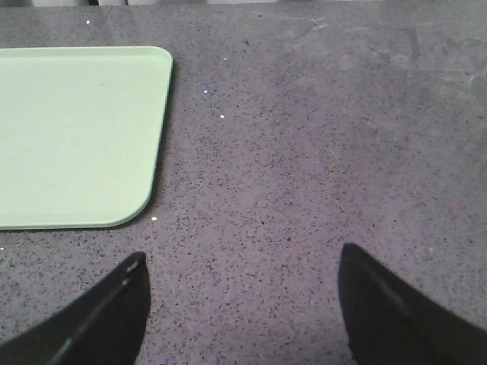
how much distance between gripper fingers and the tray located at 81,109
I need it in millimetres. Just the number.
365
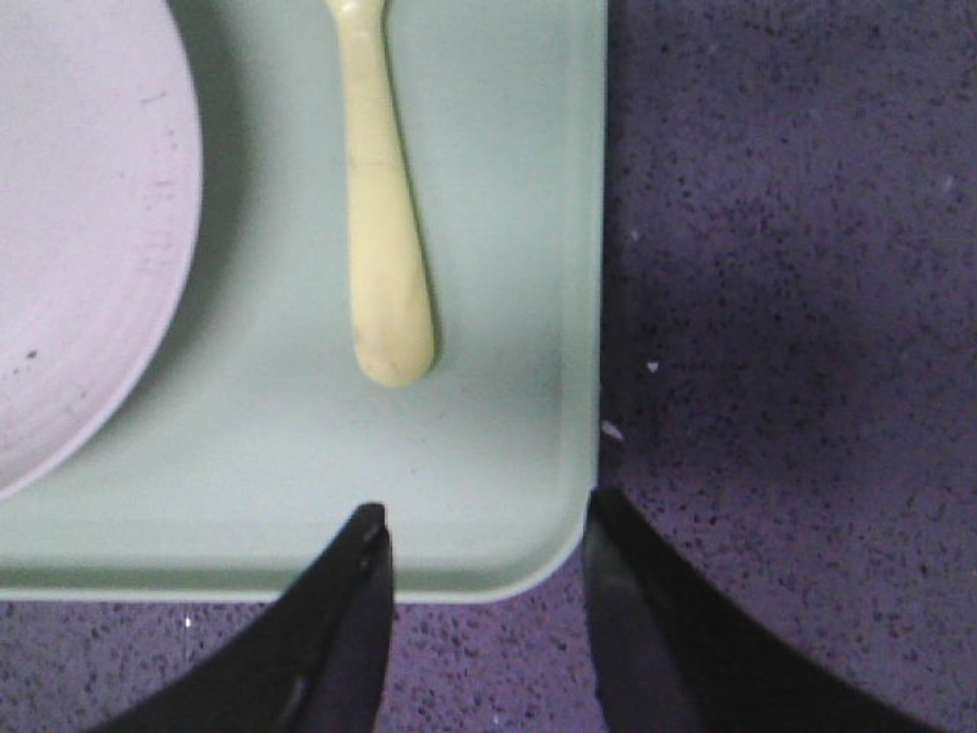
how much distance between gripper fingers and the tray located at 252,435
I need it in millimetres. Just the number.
122
